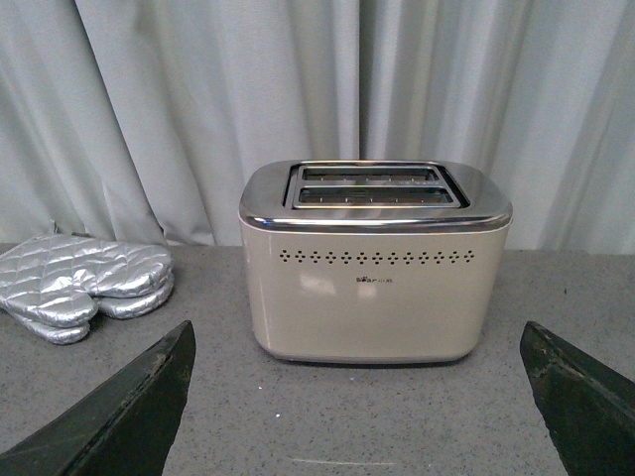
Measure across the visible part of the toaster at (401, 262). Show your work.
True size ≈ 22.9 cm
Edge pixels: (245, 262), (498, 262)
Size in the image = 498 - 245 = 253 px
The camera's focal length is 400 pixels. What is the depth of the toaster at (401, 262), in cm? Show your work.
Depth = focal length · true size / size in the image = 400 · 22.9 / 253 = 36.2 cm
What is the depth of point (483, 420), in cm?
36.6
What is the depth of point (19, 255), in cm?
55.2
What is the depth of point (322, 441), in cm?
35.0
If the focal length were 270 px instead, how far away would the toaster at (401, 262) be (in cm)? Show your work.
Depth = focal length · true size / size in the image = 270 · 22.9 / 253 = 24.4 cm
